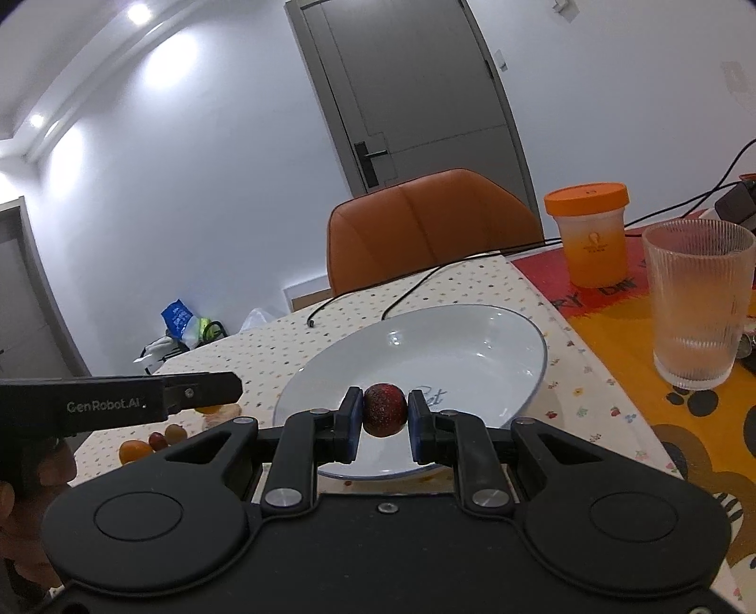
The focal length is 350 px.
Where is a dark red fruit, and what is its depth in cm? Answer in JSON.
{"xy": [384, 410], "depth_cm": 12.3}
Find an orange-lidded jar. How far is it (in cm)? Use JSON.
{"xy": [589, 214], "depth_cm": 31.2}
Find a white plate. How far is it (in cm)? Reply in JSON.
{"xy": [476, 359], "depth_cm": 28.9}
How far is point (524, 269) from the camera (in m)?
0.47
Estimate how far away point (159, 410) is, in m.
0.12
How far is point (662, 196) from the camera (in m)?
0.67
